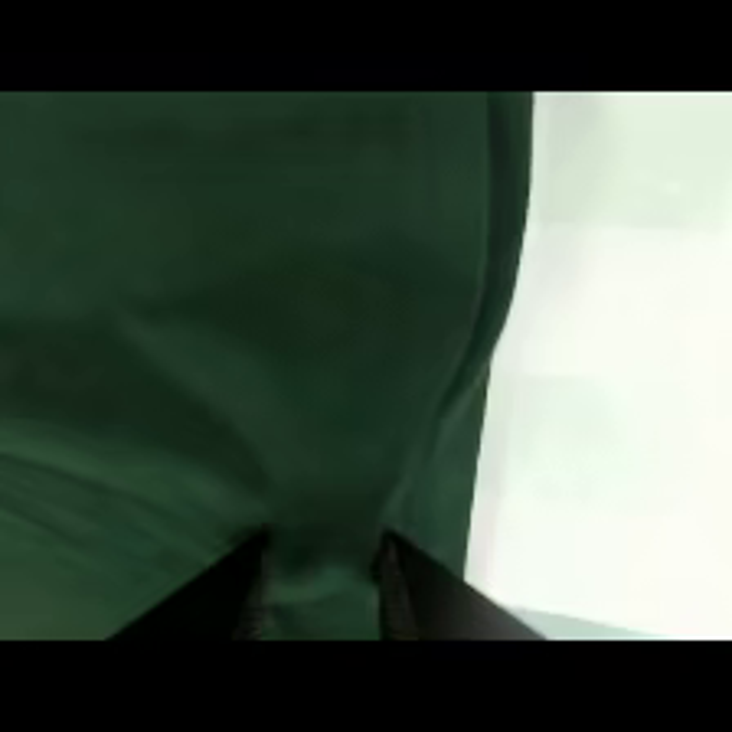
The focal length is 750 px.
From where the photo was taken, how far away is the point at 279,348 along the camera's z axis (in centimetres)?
20.3

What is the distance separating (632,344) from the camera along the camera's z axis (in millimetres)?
193

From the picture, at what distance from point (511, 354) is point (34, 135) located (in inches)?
5.48

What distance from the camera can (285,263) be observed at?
0.194m

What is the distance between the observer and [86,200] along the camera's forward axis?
20.0 centimetres

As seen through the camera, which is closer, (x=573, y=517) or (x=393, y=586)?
(x=393, y=586)

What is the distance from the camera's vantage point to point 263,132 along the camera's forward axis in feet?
0.598

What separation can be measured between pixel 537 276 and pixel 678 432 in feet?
0.187

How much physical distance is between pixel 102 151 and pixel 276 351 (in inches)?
2.67

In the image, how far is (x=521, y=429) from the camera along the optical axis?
0.214 meters

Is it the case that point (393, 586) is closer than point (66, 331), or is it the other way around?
point (393, 586)

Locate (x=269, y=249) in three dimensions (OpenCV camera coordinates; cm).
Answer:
(-1.2, -4.1, 19.3)

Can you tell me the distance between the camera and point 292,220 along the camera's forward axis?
0.189 meters

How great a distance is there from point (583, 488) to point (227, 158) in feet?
0.440

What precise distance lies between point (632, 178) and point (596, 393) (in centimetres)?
5.7

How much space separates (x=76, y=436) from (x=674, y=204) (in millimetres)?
172

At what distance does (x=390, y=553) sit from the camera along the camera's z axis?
0.177m

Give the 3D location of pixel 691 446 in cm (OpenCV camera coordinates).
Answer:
(10.0, 1.0, 20.1)

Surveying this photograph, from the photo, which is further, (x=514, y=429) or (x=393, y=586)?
(x=514, y=429)

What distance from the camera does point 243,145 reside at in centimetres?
18.5

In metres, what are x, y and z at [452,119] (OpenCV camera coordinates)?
(0.031, -0.066, 0.171)
